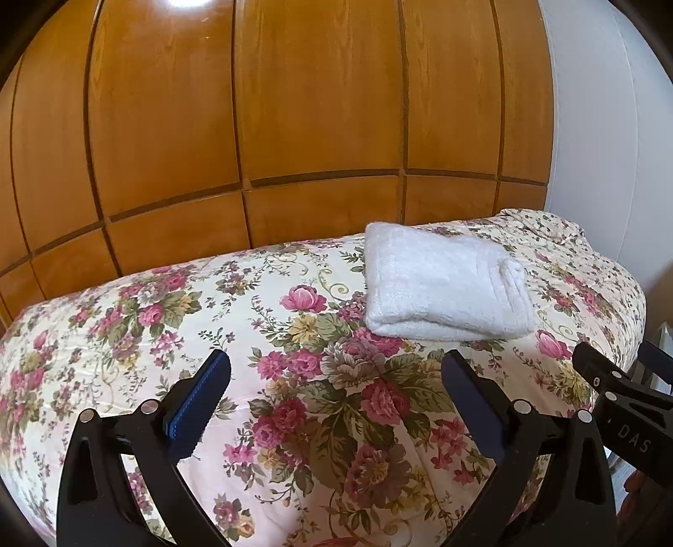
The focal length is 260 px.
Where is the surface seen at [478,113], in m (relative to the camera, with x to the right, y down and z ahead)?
(0.413, -0.479, 0.547)

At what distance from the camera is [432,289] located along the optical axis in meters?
0.276

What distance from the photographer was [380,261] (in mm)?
323

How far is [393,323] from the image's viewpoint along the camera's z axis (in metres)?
0.279

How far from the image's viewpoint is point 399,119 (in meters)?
0.519

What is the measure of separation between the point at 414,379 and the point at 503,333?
4.88 inches

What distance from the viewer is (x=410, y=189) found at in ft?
2.052

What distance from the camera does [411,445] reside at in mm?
179

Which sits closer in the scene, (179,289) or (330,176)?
(179,289)

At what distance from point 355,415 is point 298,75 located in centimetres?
59.7

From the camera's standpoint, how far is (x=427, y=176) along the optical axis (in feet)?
2.025

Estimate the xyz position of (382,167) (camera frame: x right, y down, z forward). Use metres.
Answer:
(0.113, -0.270, 0.575)

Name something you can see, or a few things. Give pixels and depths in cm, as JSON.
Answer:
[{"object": "fluffy white cloth", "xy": [442, 285], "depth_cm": 28.3}, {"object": "floral bedspread", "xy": [209, 320], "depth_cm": 33.1}]

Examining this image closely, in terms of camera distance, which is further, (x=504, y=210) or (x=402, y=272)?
(x=504, y=210)

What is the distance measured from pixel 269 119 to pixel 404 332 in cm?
48.1

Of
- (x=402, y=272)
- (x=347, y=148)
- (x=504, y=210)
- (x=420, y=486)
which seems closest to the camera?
(x=420, y=486)

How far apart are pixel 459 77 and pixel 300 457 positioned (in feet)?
2.766

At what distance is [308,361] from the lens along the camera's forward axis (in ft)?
0.876
